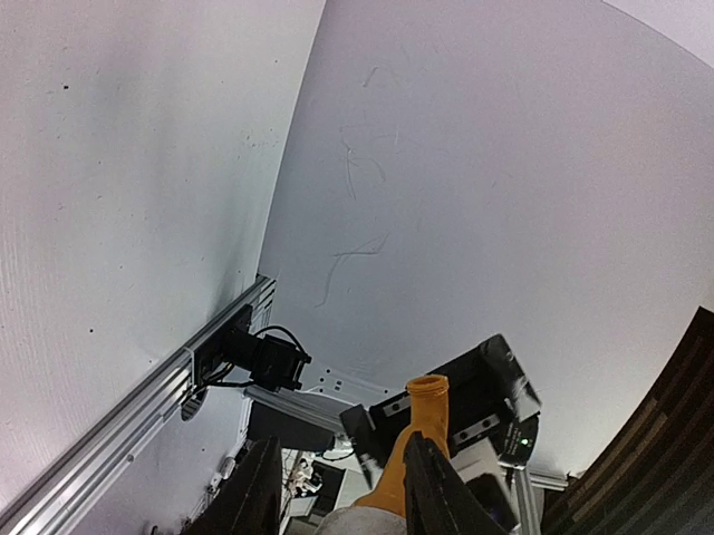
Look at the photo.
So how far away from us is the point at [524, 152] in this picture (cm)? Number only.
61.1

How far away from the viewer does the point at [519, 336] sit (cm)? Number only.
71.6

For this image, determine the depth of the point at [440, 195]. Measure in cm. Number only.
66.8

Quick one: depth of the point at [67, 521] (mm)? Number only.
271

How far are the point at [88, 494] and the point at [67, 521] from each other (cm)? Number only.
4.5

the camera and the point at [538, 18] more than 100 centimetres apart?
No.

